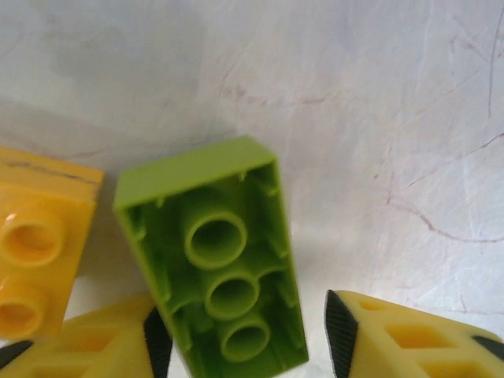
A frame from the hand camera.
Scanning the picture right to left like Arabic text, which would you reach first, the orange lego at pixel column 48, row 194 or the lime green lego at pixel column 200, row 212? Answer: the lime green lego
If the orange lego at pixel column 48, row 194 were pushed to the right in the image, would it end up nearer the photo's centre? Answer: yes
